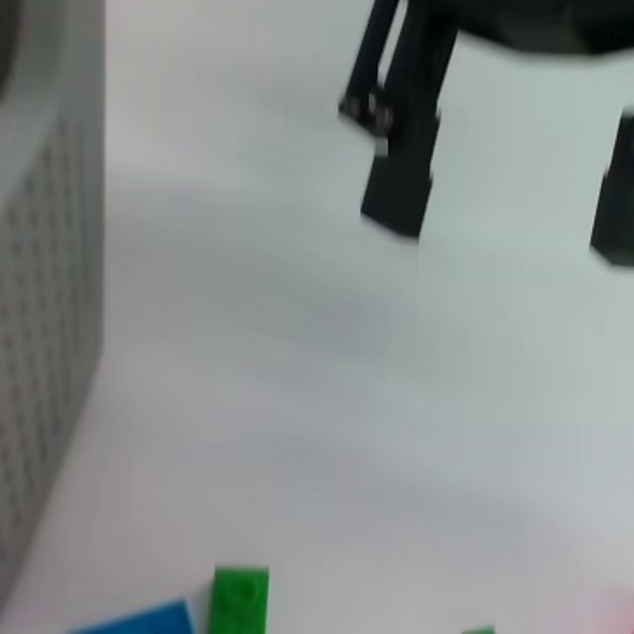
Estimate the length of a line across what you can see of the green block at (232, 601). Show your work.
True size ≈ 1.5 cm
Edge pixels: (212, 601), (267, 601)
Size in the image = 267 − 212 = 55 px
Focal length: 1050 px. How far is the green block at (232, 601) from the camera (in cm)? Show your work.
Depth = focal length × true size / size in the image = 1050 × 1.5 / 55 = 28.6 cm
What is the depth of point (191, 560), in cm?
30.7
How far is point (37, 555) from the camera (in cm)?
29.9
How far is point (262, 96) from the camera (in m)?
0.455
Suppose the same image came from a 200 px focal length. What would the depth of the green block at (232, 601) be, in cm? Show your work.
Depth = focal length × true size / size in the image = 200 × 1.5 / 55 = 5.5 cm
